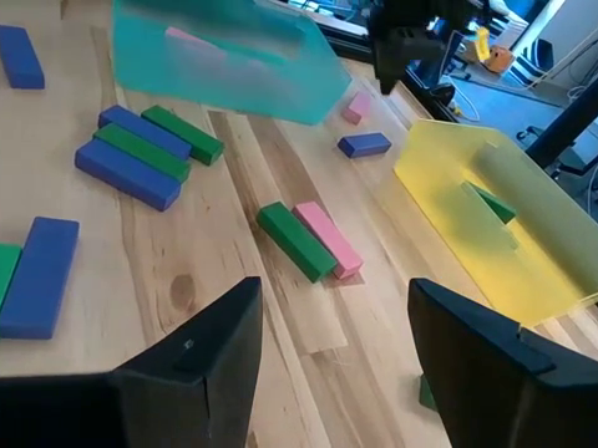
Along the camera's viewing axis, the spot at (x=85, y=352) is 22.3 cm out.
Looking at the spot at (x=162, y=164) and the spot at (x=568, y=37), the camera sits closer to the spot at (x=162, y=164).
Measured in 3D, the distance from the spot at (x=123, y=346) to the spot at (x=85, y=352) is 2.0 cm.
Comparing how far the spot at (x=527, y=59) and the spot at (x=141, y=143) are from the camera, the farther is the spot at (x=527, y=59).
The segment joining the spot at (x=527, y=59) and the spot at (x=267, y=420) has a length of 565.1 cm.
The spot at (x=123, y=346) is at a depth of 23.3 cm.
